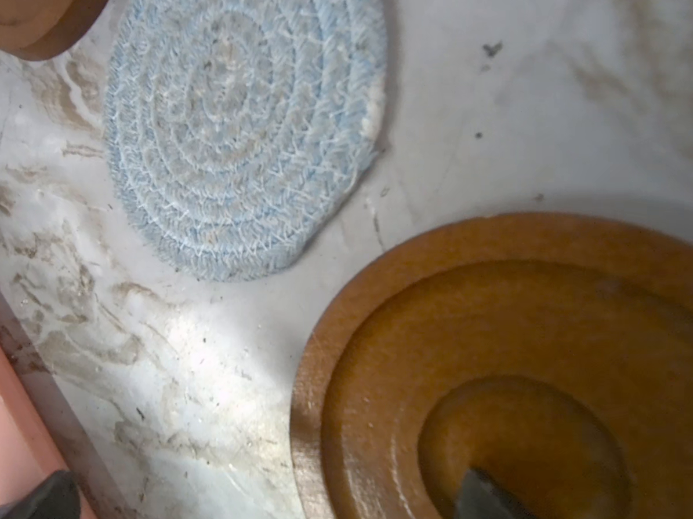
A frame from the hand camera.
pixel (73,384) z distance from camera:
14.8cm.
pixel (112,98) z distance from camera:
12.9cm.
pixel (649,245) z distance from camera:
8.7cm.
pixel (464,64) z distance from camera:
10.5cm.
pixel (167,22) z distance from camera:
12.2cm.
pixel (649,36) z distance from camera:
9.6cm.
